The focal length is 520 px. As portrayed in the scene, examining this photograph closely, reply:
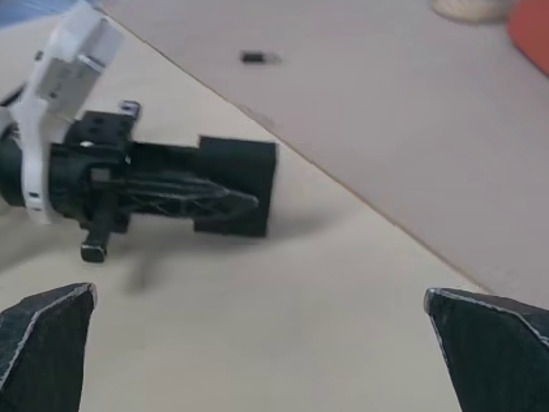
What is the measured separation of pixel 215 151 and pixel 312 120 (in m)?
0.156

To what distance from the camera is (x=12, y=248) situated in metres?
0.296

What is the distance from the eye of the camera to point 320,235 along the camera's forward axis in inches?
12.35

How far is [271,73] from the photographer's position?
1.560 ft

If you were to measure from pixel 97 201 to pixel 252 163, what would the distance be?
85 millimetres

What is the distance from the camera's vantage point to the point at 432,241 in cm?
31.5

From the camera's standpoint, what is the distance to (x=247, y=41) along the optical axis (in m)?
0.528

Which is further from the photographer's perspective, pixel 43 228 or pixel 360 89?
pixel 360 89

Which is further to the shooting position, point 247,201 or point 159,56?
point 159,56

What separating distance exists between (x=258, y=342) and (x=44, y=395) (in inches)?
7.39

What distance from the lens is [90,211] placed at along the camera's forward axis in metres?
0.267

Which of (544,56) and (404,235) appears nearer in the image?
(404,235)

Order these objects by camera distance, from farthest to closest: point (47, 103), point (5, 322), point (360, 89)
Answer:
point (360, 89) → point (47, 103) → point (5, 322)

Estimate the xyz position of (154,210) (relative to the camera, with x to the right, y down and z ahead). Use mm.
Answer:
(-65, 2, 275)

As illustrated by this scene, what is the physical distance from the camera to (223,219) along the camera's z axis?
0.285 m

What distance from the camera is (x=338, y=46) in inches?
20.58

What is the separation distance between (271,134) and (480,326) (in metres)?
0.320

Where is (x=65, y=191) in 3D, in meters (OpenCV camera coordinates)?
(-0.107, -0.008, 0.257)

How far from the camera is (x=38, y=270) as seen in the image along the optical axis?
283 millimetres

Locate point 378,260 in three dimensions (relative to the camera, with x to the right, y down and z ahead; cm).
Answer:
(5.9, 3.1, 30.1)

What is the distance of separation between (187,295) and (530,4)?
0.417m

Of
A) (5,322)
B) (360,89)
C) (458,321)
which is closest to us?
(5,322)
